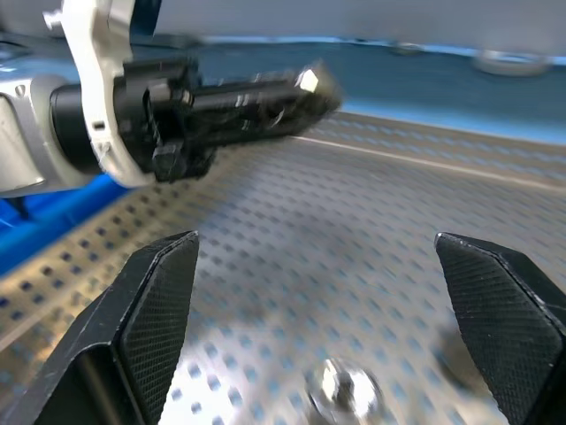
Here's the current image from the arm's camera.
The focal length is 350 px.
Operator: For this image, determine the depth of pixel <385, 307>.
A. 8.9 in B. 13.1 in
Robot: A. 8.9 in
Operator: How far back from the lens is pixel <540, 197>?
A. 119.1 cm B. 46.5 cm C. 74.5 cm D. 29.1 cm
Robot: D. 29.1 cm
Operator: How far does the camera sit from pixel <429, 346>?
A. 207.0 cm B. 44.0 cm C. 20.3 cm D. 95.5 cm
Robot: C. 20.3 cm
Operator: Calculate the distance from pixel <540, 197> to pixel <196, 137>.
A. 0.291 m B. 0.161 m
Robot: A. 0.291 m
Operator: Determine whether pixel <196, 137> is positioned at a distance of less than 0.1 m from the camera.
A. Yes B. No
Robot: B. No
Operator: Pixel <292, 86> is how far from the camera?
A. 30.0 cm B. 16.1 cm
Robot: B. 16.1 cm
